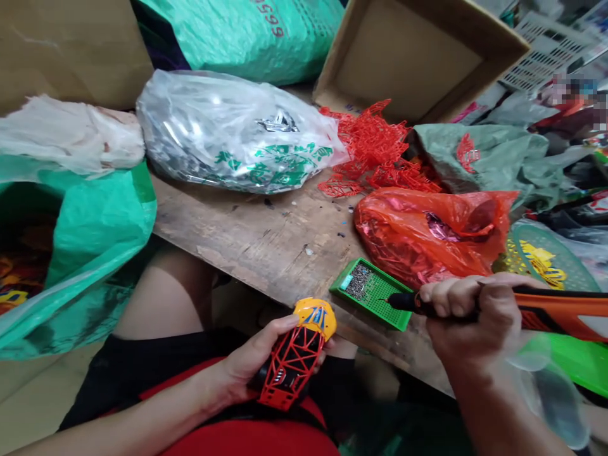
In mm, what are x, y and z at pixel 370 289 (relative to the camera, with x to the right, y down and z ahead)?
(116, 141, 342)

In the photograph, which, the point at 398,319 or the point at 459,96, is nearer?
the point at 398,319

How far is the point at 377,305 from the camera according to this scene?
32.7cm

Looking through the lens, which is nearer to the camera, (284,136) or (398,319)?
(398,319)

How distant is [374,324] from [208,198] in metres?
0.395

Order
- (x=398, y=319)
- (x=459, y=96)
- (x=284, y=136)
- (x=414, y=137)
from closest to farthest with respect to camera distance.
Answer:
(x=398, y=319), (x=284, y=136), (x=414, y=137), (x=459, y=96)

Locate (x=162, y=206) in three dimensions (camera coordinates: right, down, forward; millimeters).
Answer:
(-220, -43, 322)

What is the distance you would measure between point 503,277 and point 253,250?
300mm

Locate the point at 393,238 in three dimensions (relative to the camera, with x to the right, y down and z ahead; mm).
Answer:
(169, 27, 371)

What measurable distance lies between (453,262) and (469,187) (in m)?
0.311

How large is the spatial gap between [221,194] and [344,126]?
0.367m

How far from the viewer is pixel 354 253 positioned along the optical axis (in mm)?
387

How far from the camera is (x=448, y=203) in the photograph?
0.362 metres

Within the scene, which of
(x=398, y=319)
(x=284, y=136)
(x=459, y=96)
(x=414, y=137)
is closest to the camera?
(x=398, y=319)

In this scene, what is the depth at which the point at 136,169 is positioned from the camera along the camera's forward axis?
311 mm

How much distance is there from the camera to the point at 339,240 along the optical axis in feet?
1.289

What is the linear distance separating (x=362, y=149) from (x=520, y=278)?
382 mm

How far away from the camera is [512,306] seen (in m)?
0.146

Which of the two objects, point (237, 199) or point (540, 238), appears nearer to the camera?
point (237, 199)

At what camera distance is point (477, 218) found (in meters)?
0.438

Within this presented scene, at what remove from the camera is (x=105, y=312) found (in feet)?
1.562

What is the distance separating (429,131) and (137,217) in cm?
62.6

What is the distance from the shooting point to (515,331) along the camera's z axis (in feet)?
0.481
